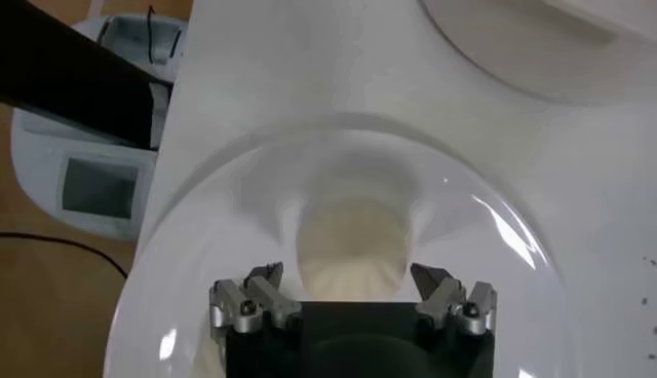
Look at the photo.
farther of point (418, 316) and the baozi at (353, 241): baozi at (353, 241)
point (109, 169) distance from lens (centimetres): 80.1
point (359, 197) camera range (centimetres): 25.5
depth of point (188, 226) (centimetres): 23.9
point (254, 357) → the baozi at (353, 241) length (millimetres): 132
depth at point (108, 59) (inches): 26.7
